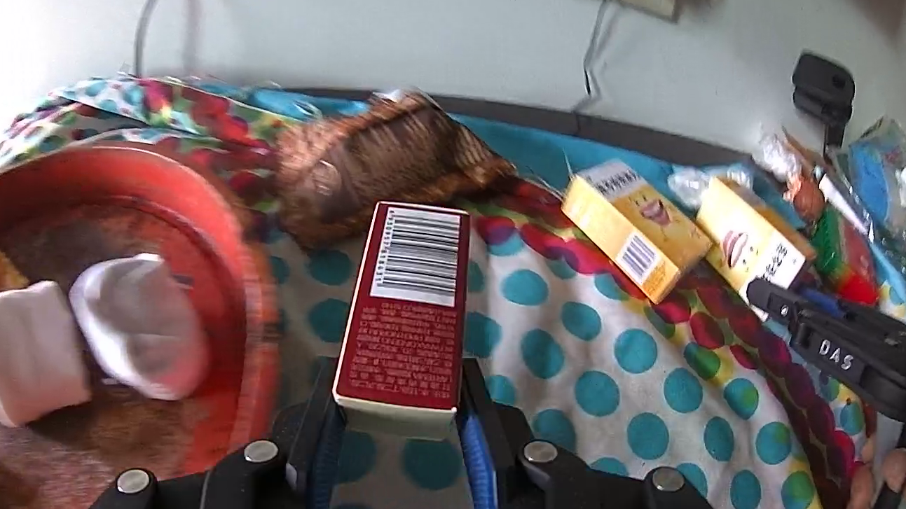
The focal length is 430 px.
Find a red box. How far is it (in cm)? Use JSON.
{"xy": [396, 382], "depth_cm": 9.3}
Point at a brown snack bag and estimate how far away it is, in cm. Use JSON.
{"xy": [400, 151], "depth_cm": 22.9}
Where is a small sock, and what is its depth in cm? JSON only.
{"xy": [139, 322], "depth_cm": 13.9}
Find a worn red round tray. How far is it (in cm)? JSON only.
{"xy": [97, 215], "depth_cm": 23.3}
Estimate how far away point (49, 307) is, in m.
0.148
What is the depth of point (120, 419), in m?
0.149
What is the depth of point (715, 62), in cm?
31.5
